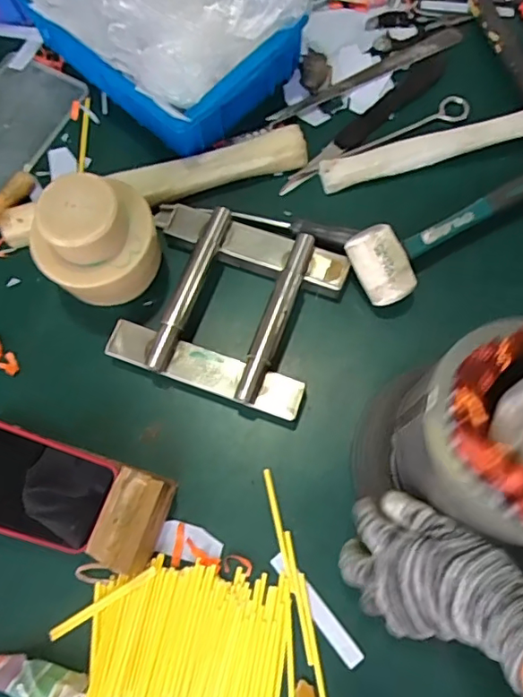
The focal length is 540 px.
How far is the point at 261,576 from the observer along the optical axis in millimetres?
487

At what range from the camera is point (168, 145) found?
60.7 centimetres

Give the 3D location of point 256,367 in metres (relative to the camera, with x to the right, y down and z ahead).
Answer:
(-0.005, 0.018, 0.502)

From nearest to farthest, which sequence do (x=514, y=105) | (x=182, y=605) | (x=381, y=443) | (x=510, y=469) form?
(x=510, y=469), (x=182, y=605), (x=381, y=443), (x=514, y=105)

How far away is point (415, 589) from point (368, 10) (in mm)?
630

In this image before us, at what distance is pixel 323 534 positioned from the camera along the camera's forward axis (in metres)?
0.498

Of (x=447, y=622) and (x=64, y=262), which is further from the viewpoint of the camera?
(x=64, y=262)

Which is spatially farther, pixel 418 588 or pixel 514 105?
pixel 514 105

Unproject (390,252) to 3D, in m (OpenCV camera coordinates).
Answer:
(0.121, -0.091, 0.514)

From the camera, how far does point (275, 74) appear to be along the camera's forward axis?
60.8 centimetres

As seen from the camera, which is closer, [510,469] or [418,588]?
[510,469]

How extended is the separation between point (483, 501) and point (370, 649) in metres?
0.197

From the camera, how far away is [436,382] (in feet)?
1.254

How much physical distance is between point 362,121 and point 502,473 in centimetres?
43.5

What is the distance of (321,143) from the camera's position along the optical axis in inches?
24.39

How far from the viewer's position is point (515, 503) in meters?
0.342

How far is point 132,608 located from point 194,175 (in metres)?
0.425

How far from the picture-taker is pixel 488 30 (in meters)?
0.623

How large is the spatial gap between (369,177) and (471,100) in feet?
0.507

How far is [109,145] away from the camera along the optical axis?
2.052 ft

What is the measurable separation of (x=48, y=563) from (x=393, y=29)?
0.687 meters

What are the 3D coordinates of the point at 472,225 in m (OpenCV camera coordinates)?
(0.208, -0.121, 0.536)

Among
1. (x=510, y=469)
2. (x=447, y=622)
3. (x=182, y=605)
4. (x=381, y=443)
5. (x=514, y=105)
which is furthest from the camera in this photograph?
(x=514, y=105)
